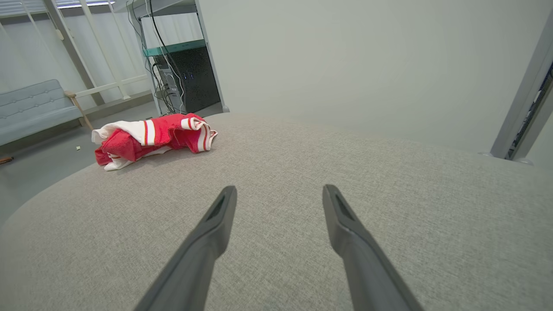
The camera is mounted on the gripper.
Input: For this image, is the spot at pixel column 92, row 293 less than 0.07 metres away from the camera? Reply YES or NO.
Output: NO
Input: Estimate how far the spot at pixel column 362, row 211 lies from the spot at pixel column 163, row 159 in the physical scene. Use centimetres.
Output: Around 30.4 centimetres.
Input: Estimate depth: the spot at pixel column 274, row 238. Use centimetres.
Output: Close to 18.1 centimetres.
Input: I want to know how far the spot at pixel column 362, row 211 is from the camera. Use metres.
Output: The spot at pixel column 362, row 211 sits about 0.193 metres away.
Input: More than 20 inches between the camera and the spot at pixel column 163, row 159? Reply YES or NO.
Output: NO
